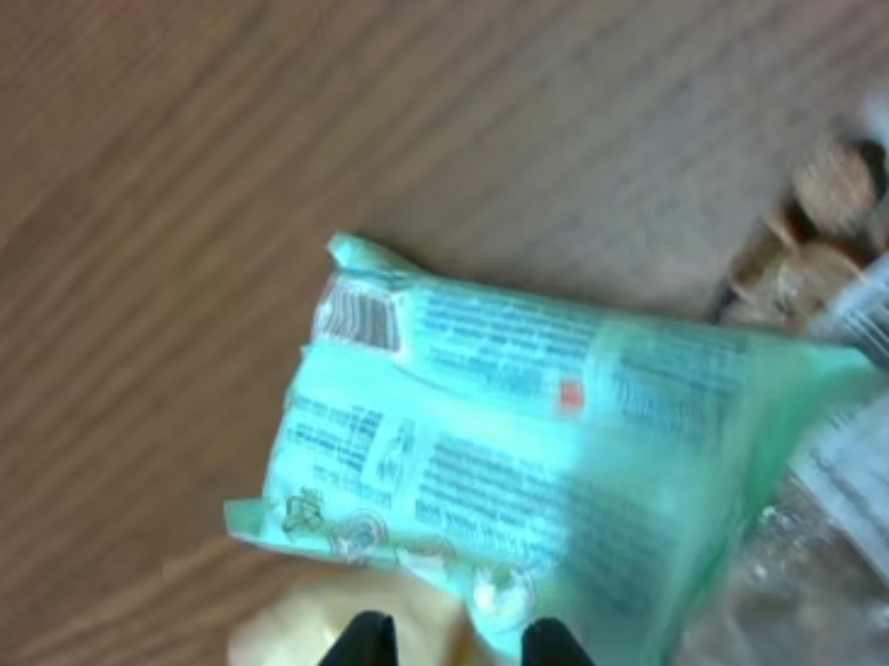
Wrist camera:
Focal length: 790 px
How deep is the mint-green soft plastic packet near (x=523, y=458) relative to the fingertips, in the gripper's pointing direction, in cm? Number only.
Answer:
7.1
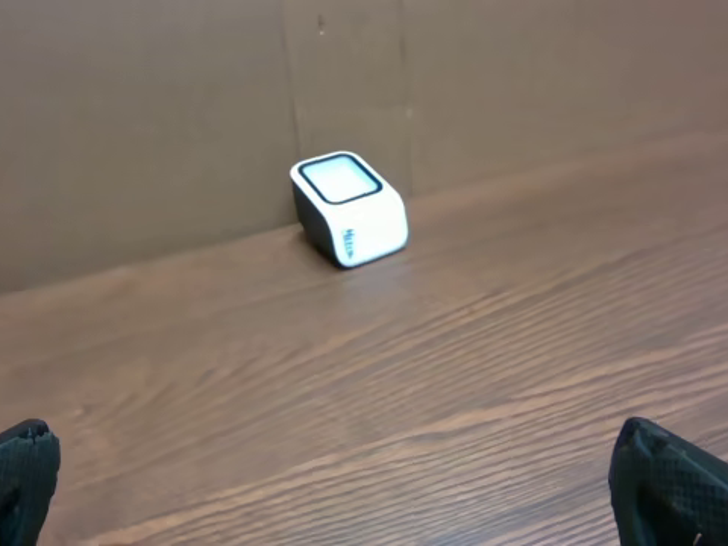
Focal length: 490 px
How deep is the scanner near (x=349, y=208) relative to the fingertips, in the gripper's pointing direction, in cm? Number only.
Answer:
41.1
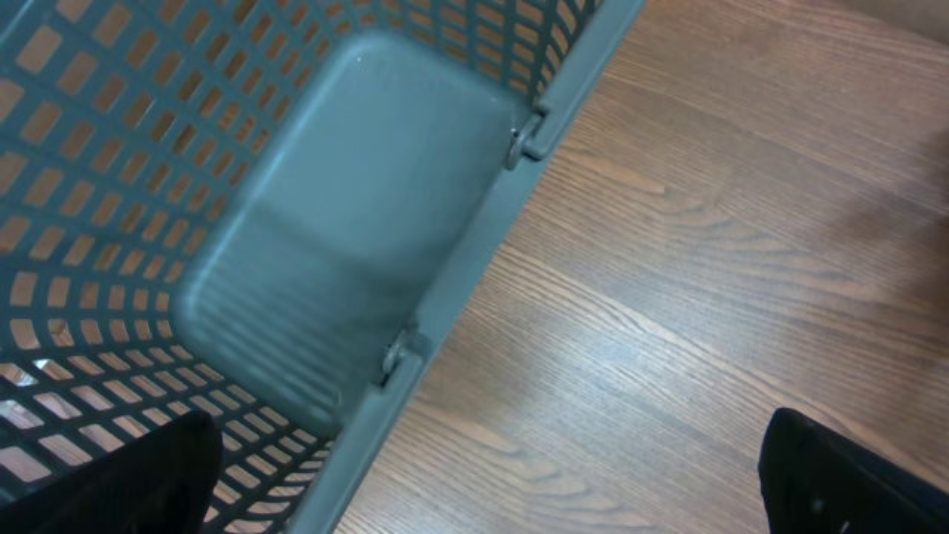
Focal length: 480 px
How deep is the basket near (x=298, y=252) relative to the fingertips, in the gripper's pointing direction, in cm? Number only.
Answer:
35.0
